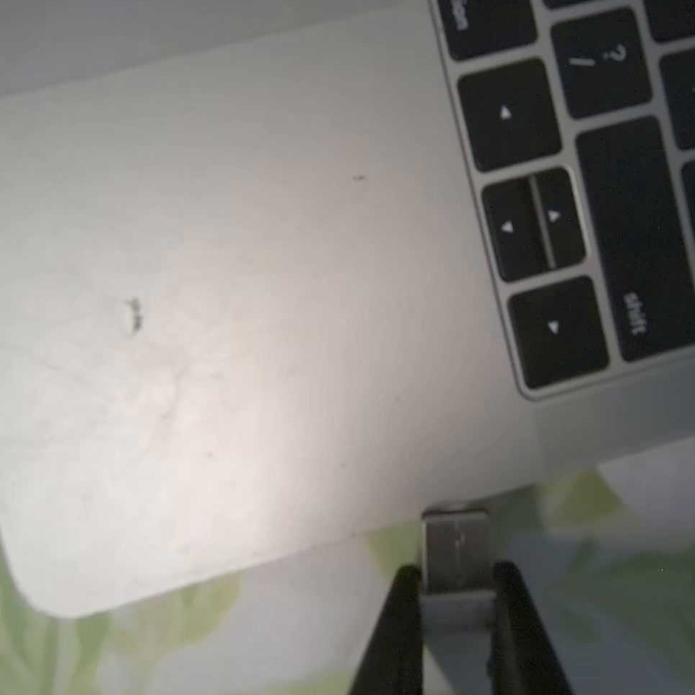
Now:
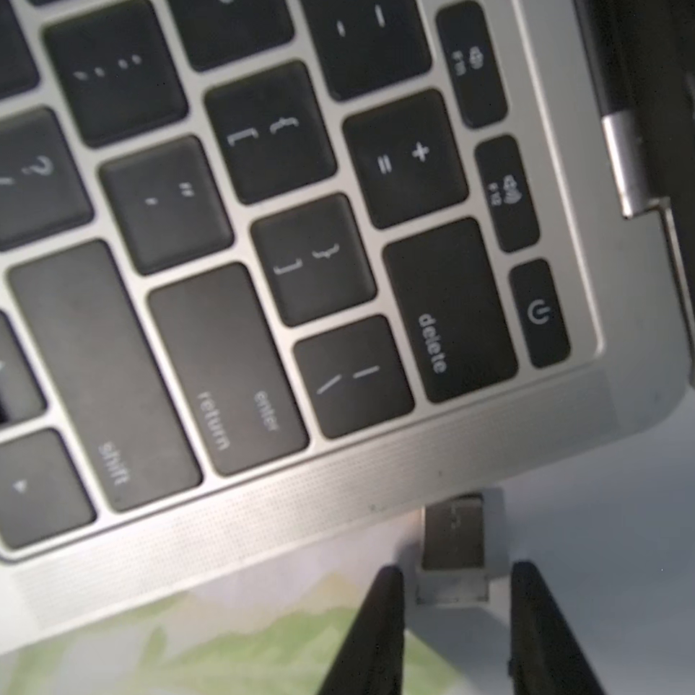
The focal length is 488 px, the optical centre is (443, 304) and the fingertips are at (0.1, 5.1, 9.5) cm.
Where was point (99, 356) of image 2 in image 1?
[635, 217]
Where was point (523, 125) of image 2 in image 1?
out of view
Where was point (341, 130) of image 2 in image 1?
out of view
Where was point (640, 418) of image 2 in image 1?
out of view
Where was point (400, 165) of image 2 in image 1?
out of view
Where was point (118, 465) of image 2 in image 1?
[638, 315]
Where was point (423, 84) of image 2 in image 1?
out of view
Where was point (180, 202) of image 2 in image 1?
out of view
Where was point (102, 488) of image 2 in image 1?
[617, 336]
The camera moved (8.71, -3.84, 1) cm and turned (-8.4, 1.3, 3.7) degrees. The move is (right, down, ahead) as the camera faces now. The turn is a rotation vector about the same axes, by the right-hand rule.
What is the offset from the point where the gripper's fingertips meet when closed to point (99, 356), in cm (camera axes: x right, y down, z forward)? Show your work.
Match in image 1: (635, 217)
Lens distortion: small
Corrected for the turn = (635, 217) rotated by (8.4, -1.3, -3.7) degrees = (621, 129)
Disparity in x = 621 - 99 = 522 px
Pixels from centre = 621 - 443 = 178 px
Depth = (focal length × move right - pixels from centre × move ahead) / disparity = (488 × 8.71 - 178 × 1) / 522 = (4250.48 - 178) / 522 = 4072.48 / 522 = 7.8 cm
Right of the camera = (x - centre x) × depth / focal length = (99 - 443) × 7.8 / 488 = -5.5 cm
Down from the camera = (y - centre y) × depth / focal length = (356 - 304) × 7.8 / 488 = 0.8 cm
Offset = (right, down, depth) - fingertips = (-5.5, 0.8, 7.8) - (0.1, 5.1, 9.5) = (-5.6, -4.3, -1.7) cm
Is that point where the fingertips would close? no
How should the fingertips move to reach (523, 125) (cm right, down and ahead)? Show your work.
Match in image 1: out of view, so can't triangulate
Estimated depth ≈ 7.8 cm
Right of the camera ≈ 1.3 cm
Down from the camera ≈ -2.7 cm
Offset = (right, down, depth) - fingertips = (1.3, -2.7, 7.8) - (0.1, 5.1, 9.5) = (1.2, -7.8, -1.7) cm
Is that point where the fingertips would close? no
